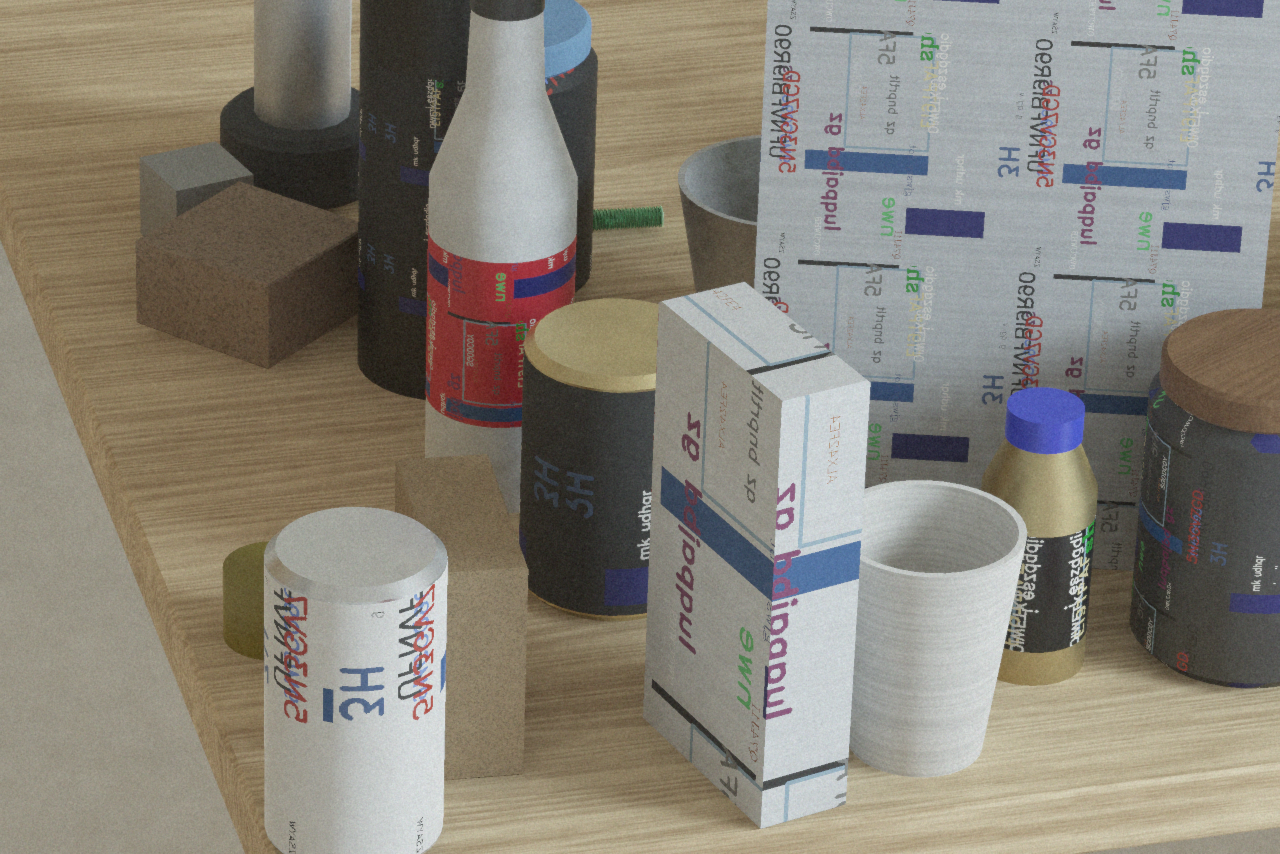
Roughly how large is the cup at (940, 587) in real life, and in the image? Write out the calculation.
Actual span ≈ 11.2 cm
Edge pixels: (929, 776), (947, 482)
Apparent span = sqrt((947 - 929)^2 + (776 - 482)^2) = 295 px
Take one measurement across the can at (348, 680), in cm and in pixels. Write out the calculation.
Actual span ≈ 6.5 cm
Edge pixels: (264, 680), (445, 680)
Apparent span = 445 - 264 = 181 px
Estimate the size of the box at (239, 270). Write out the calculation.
Actual span ≈ 10.0 cm
Edge pixels: (141, 237), (357, 310)
Apparent span = sqrt((357 - 141)^2 + (310 - 237)^2) = 228 px
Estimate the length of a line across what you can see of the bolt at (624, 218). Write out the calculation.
Actual span ≈ 3.2 cm
Edge pixels: (593, 220), (663, 216)
Apparent span = sqrt((663 - 593)^2 + (220 - 216)^2) = 70 px
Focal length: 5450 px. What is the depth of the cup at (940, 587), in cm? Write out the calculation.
Distance from the camera = focal length * actual span / apparent span = 5450 * 11.2 / 295 = 206.9 cm
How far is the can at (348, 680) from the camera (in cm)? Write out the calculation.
Distance from the camera = focal length * actual span / apparent span = 5450 * 6.5 / 181 = 195.7 cm
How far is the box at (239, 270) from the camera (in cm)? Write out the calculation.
Distance from the camera = focal length * actual span / apparent span = 5450 * 10.0 / 228 = 239.0 cm
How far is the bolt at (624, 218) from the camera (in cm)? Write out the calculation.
Distance from the camera = focal length * actual span / apparent span = 5450 * 3.2 / 70 = 249.1 cm
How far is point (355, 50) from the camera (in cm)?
262.7
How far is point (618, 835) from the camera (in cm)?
202.4
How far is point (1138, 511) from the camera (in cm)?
219.5
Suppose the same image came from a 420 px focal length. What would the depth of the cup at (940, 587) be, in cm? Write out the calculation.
Distance from the camera = focal length * actual span / apparent span = 420 * 11.2 / 295 = 15.9 cm
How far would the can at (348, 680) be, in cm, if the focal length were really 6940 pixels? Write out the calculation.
Distance from the camera = focal length * actual span / apparent span = 6940 * 6.5 / 181 = 249.2 cm
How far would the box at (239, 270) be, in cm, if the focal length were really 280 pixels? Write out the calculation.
Distance from the camera = focal length * actual span / apparent span = 280 * 10.0 / 228 = 12.3 cm
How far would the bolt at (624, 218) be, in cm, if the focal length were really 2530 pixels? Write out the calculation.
Distance from the camera = focal length * actual span / apparent span = 2530 * 3.2 / 70 = 115.7 cm
